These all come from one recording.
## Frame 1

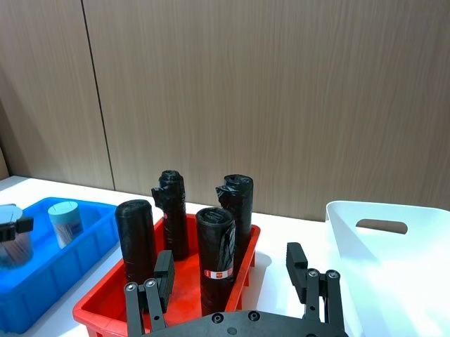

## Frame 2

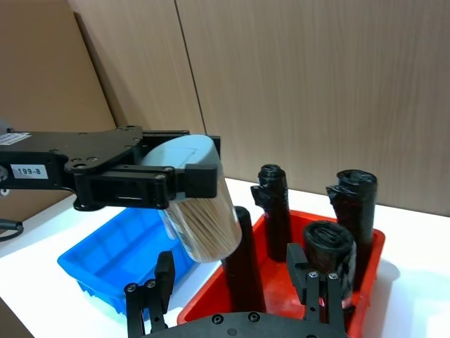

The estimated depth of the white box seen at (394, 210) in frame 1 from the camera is 44.4 cm.
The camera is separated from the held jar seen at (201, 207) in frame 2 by 17.6 cm.
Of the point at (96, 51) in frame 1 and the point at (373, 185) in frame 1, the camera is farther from the point at (96, 51) in frame 1.
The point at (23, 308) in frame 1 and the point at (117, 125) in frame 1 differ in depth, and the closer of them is the point at (23, 308) in frame 1.
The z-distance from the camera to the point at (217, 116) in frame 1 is 59.2 cm.
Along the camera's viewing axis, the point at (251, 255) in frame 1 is 39.8 cm out.
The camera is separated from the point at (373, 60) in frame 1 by 46.5 cm.
